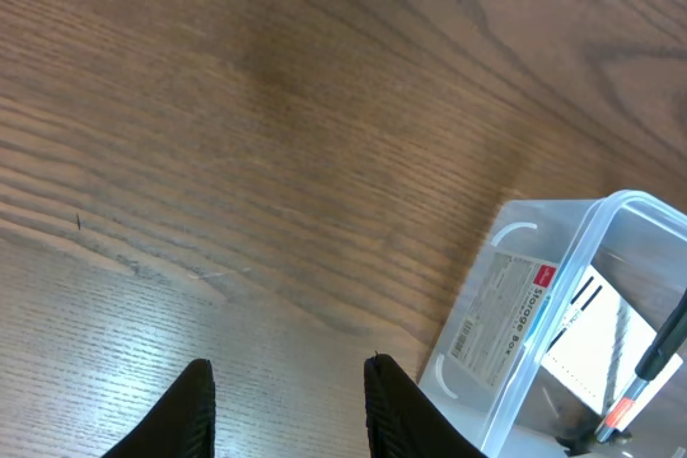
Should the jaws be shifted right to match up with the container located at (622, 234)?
Yes.
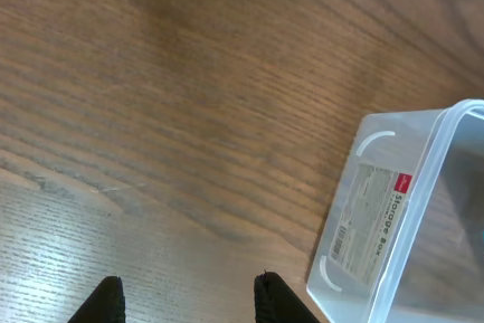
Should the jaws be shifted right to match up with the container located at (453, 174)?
Yes.
